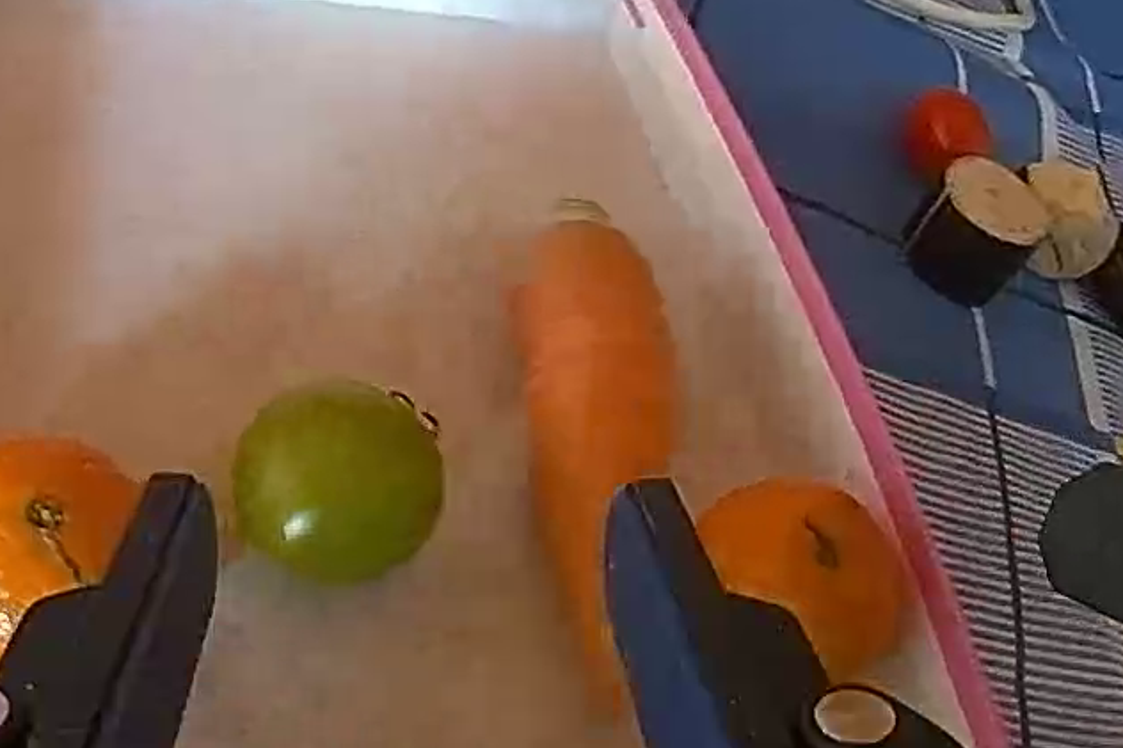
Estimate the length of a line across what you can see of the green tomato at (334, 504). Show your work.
True size ≈ 3.1 cm
Opposite edges: (334, 381), (334, 587)
Apparent size = 587 - 381 = 206 px
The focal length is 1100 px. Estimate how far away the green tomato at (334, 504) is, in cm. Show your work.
Depth = focal length * true size / apparent size = 1100 * 3.1 / 206 = 16.6 cm
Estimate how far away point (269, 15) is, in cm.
26.9
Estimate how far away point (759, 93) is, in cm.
30.4
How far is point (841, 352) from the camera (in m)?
0.20
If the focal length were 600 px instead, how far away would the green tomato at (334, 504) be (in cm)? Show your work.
Depth = focal length * true size / apparent size = 600 * 3.1 / 206 = 9.0 cm
